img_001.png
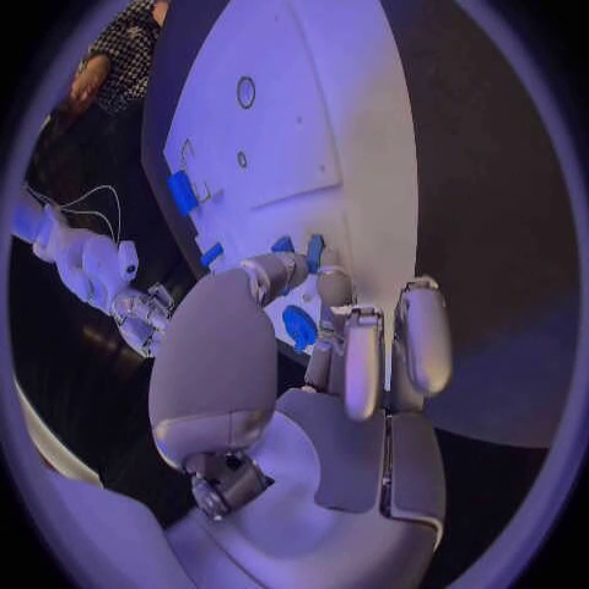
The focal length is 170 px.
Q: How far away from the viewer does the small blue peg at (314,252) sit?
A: 13.1 cm
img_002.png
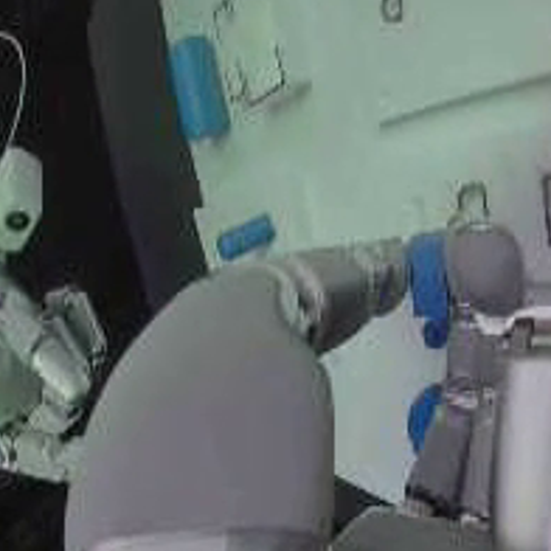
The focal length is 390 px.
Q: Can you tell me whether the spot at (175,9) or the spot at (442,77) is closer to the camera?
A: the spot at (442,77)
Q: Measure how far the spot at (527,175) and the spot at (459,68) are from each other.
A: 4.3 cm
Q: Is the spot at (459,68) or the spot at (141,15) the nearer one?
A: the spot at (459,68)
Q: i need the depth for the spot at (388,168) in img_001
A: 8.4 cm
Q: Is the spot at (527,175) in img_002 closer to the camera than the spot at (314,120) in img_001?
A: no
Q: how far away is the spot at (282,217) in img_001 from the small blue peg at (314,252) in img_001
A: 4.7 cm
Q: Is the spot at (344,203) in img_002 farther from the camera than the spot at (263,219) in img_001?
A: yes
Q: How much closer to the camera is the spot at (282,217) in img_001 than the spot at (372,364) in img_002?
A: 7.0 cm
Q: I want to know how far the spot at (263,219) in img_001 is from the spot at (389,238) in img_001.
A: 12.4 cm
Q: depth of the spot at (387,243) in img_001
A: 11.1 cm
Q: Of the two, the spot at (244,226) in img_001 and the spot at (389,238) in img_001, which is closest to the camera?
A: the spot at (389,238) in img_001
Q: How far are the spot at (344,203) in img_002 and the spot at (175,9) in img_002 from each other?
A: 21.6 cm
